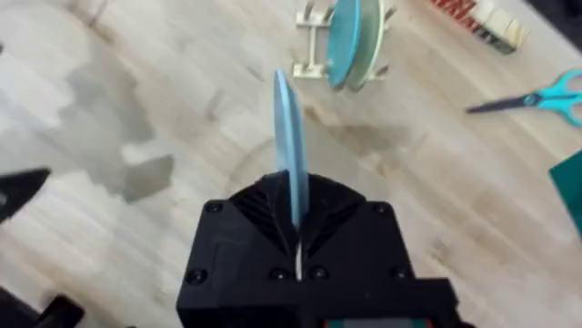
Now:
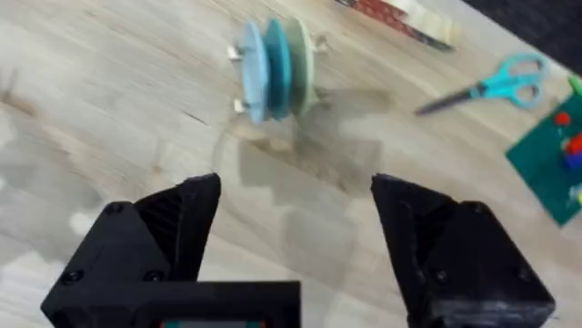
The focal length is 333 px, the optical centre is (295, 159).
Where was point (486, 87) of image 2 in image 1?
[540, 98]
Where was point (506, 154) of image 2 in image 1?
[551, 171]
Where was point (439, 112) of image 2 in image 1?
[490, 114]
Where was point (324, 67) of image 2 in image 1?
[385, 46]
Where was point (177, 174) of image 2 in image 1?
[228, 126]
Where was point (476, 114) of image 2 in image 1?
[526, 123]
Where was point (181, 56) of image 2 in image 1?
[254, 14]
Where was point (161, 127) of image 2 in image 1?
[222, 77]
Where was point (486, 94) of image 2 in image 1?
[540, 104]
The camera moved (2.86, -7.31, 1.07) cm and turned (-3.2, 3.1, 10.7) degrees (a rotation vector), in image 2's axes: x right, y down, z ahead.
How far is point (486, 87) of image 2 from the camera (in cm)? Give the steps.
Match in image 1: (540, 98)
Lens distortion: small
Corrected for the turn = (540, 98) rotated by (3.2, -3.1, -10.7) degrees = (500, 39)
Disparity in y = 39 - 87 = -48 px
Pixels from centre = 39 - 159 = -120 px
Depth = (focal length · move down - pixels from centre · move ahead) / disparity = (333 · (-7.31) - (-120) · 1.07) / (-48) = (-2434.23 - (-128.4)) / (-48) = -2305.83 / (-48) = 48.0 cm
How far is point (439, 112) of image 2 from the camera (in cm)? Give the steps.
Match in image 1: (490, 114)
Lens distortion: small
Corrected for the turn = (490, 114) rotated by (3.2, -3.1, -10.7) degrees = (456, 63)
Disparity in y = 63 - 112 = -49 px
Pixels from centre = 63 - 159 = -96 px
Depth = (focal length · move down - pixels from centre · move ahead) / disparity = (333 · (-7.31) - (-96) · 1.07) / (-49) = (-2434.23 - (-102.72)) / (-49) = -2331.51 / (-49) = 47.6 cm
